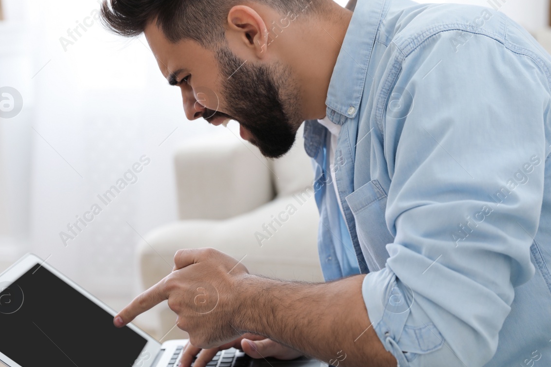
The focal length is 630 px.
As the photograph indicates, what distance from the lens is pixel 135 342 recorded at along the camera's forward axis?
901 mm

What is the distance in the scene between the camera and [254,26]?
0.79 meters

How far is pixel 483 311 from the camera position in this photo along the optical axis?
0.55m

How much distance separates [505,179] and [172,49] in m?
0.50

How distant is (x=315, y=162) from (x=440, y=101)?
0.41 meters

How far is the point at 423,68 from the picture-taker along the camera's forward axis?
636 mm

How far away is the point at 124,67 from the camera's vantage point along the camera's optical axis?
227cm

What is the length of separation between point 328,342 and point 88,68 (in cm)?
191

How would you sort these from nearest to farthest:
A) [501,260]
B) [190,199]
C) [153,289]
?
[501,260]
[153,289]
[190,199]

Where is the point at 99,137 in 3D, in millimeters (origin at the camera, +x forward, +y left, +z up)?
(2370, 651, 172)

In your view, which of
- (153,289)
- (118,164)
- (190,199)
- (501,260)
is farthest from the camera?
(118,164)

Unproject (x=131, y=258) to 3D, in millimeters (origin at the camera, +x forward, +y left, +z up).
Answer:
(2381, 538, -282)

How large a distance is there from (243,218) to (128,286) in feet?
3.11

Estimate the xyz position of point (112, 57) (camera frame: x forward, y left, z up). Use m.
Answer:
(2.26, 0.57, 0.44)

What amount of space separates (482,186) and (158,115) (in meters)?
1.75

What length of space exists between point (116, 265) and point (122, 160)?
0.40 metres

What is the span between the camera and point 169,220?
220cm

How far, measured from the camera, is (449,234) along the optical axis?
21.8 inches

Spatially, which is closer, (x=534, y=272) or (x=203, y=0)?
(x=534, y=272)

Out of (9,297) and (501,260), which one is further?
(9,297)

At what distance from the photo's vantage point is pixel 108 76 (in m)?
2.30

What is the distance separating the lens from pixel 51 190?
7.61 feet

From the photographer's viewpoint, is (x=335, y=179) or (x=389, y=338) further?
(x=335, y=179)
